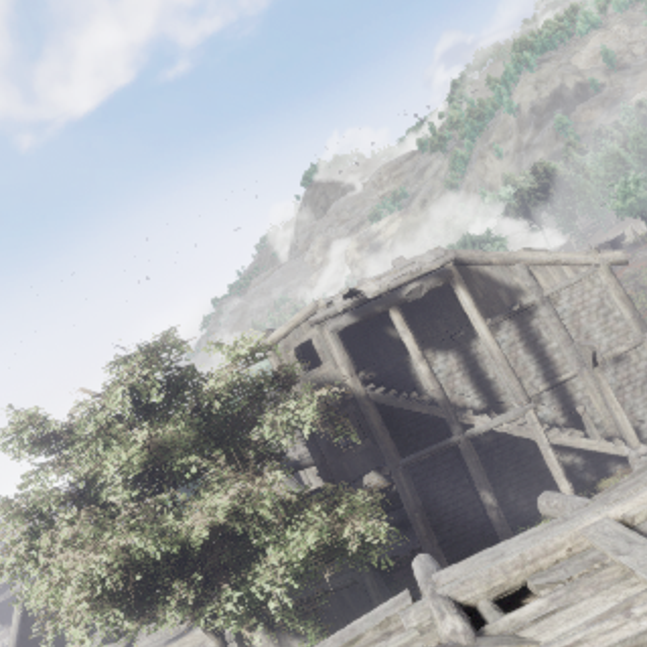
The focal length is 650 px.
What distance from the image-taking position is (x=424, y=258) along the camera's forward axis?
22523 millimetres

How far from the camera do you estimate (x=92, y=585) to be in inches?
571

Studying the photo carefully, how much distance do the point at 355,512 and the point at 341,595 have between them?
9.05 metres

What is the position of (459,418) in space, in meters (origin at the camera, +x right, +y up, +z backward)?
(4.37, -3.13, -21.50)

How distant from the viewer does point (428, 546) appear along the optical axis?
69.8 feet

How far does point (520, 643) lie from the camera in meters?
6.57

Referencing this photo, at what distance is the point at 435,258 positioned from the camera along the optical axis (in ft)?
70.6

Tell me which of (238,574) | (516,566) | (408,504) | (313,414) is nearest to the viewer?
(516,566)

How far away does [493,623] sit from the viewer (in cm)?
726

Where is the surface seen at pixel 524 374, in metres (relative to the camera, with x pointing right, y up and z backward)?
(7.09, -1.83, -23.60)

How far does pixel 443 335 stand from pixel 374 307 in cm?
348

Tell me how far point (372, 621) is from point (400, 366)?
15861 millimetres

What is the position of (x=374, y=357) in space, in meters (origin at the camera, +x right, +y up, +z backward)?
(1.79, -1.28, -23.93)

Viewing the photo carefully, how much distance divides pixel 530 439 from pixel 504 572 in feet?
53.9

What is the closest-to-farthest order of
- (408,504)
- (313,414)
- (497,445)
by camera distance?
1. (313,414)
2. (408,504)
3. (497,445)

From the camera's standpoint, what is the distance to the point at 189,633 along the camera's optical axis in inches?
867

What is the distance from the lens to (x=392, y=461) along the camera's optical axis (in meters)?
21.5

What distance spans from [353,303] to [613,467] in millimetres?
10837

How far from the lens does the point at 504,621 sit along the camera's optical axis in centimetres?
719

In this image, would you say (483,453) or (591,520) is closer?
(591,520)

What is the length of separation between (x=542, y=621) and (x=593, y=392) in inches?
703

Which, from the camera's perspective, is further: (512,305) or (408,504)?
(512,305)
